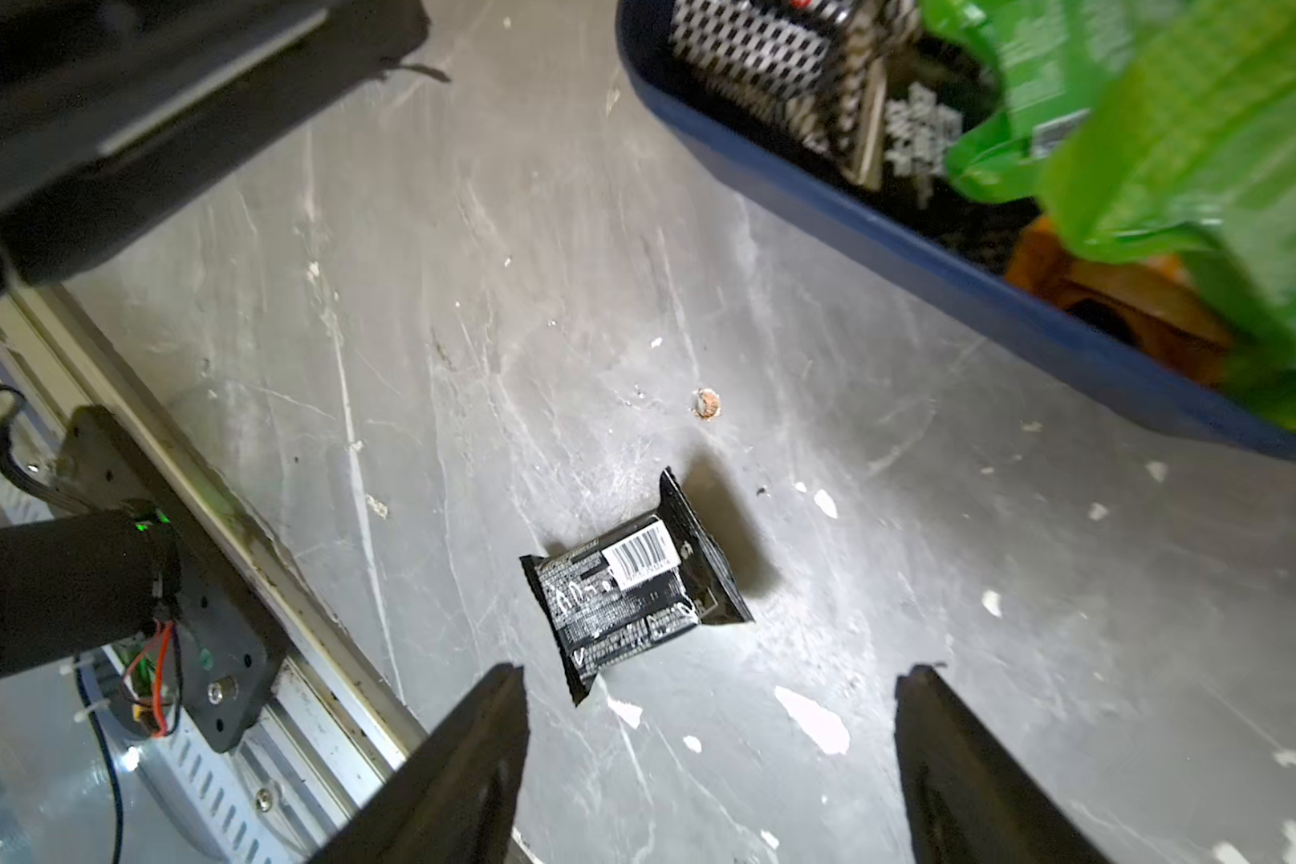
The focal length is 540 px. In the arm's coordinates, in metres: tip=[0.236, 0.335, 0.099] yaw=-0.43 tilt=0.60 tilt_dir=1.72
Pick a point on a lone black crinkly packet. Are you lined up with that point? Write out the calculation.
Lone black crinkly packet: pixel (636, 600)
Spot straight below the gripper: (796, 557)
Error right in the image: about -0.050 m
Error up in the image: about -0.014 m
Image right, in the arm's axes = (cos(yaw), sin(yaw)) = (cos(-0.43), sin(-0.43)) = (0.909, -0.417)
Image up, in the arm's axes = (-sin(yaw), cos(yaw)) = (0.417, 0.909)
Move = error right * image right + error up * image up = -0.050 * (0.909, -0.417) + (-0.014) * (0.417, 0.909) = (-0.051, 0.008) m
Goal = tip + move = (0.236, 0.335) + (-0.051, 0.008) = (0.185, 0.343) m
Distance to move = sqrt((-0.051)^2 + 0.008^2) = 0.052 m
Lined up (within 0.02 m)? 0.052 >= 0.02, so no
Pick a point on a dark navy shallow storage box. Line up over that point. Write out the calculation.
Dark navy shallow storage box: pixel (874, 230)
Spot straight below the gripper: (796, 557)
Error right in the image: about 0.027 m
Error up in the image: about 0.084 m
Image right, in the arm's axes = (cos(yaw), sin(yaw)) = (cos(-0.43), sin(-0.43)) = (0.909, -0.417)
Image up, in the arm's axes = (-sin(yaw), cos(yaw)) = (0.417, 0.909)
Move = error right * image right + error up * image up = 0.027 * (0.909, -0.417) + 0.084 * (0.417, 0.909) = (0.060, 0.065) m
Goal = tip + move = (0.236, 0.335) + (0.060, 0.065) = (0.296, 0.400) m
Distance to move = sqrt(0.060^2 + 0.065^2) = 0.088 m
Already lined up (within 0.02 m)? 0.088 >= 0.02, so no
